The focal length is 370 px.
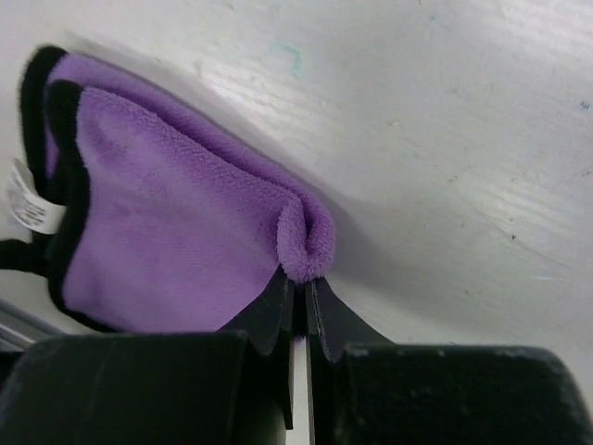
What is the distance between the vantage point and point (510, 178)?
4.96 inches

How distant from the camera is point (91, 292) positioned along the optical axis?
0.206 metres

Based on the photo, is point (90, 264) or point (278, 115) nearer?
point (278, 115)

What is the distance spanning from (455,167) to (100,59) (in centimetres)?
15.0

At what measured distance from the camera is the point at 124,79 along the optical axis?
0.478 ft

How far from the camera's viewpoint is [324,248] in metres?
0.138

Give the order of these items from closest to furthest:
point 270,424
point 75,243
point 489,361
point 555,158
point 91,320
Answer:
point 489,361 < point 270,424 < point 555,158 < point 75,243 < point 91,320

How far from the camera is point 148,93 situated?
146mm

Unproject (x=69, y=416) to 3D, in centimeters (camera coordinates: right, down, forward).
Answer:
(-1.9, 1.5, 3.0)

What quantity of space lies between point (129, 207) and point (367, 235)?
4.31 inches

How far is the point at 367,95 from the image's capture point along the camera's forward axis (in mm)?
128

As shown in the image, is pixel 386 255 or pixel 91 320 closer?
pixel 386 255

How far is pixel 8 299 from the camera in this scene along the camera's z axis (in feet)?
0.864

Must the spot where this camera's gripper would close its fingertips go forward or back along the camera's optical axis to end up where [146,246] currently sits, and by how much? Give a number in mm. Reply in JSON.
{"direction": "forward", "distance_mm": 27}

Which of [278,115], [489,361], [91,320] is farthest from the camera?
[91,320]

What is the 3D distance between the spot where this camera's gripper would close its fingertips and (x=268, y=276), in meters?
0.017

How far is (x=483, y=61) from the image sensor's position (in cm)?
11.3

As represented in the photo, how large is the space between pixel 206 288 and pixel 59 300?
0.107m

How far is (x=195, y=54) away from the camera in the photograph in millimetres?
139

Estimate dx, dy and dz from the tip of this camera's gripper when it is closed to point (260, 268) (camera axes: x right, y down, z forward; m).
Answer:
(-0.017, -0.001, 0.009)

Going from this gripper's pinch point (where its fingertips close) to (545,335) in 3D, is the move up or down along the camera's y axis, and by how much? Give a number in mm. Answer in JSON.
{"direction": "down", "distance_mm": 27}

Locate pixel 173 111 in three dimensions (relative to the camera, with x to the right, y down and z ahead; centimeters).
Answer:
(-5.2, -4.7, 14.6)

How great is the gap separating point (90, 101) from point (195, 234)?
0.223 ft

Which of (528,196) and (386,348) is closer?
(386,348)

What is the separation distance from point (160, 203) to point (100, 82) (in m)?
0.054

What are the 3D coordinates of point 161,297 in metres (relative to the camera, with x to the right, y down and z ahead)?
(-0.074, 0.036, 0.190)

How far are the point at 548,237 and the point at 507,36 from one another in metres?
0.071
